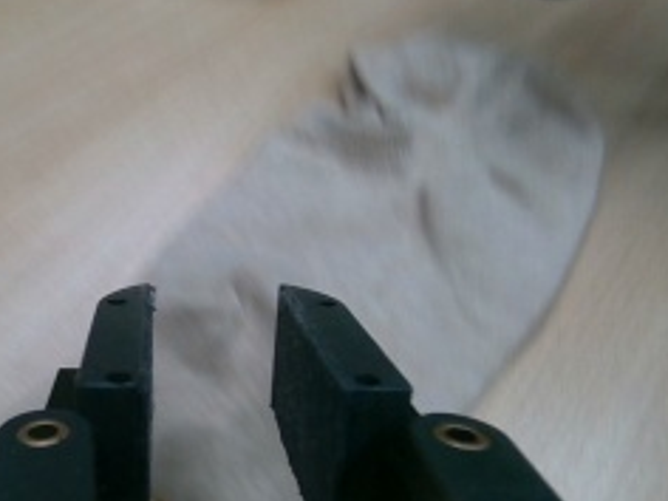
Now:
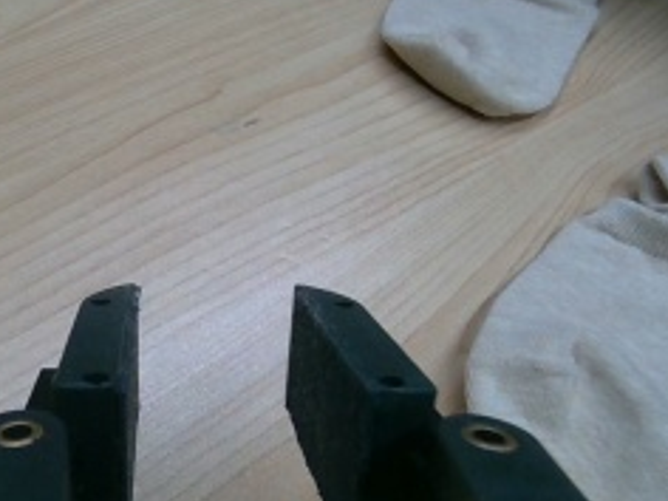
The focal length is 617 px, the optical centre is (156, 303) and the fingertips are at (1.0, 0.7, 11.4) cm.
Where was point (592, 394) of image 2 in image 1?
[258, 329]
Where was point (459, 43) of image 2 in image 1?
out of view
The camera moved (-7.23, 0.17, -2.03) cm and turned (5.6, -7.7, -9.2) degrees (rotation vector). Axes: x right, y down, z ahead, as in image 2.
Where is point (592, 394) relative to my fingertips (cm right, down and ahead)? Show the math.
Match in image 1: (258, 329)
Lens distortion: small
With the camera's turn undone = (258, 329) rotated by (-5.6, 7.7, 9.2) degrees = (336, 415)
Disparity in x = 336 - 592 = -256 px
Pixels from centre = 336 - 156 = 180 px
Depth = (focal length * move right - pixels from centre * move ahead) / disparity = (617 * (-7.23) - 180 * (-2.03)) / (-256) = (-4460.91 - (-365.4)) / (-256) = -4095.51 / (-256) = 16.0 cm
Right of the camera: about 11.5 cm
Down from the camera: about 2.4 cm
Offset = (right, down, depth) - fingertips = (11.5, 2.4, 16.0) - (1.0, 0.7, 11.4) = (10.5, 1.7, 4.6) cm
Would the fingertips close on that exact spot? no
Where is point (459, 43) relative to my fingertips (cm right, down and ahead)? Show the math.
Match in image 1: out of view, so can't triangulate
Estimated depth: about 24.2 cm
Right of the camera: about 12.0 cm
Down from the camera: about -10.3 cm
Offset = (right, down, depth) - fingertips = (12.0, -10.3, 24.2) - (1.0, 0.7, 11.4) = (11.0, -11.0, 12.8) cm
Would the fingertips close on that exact spot? no
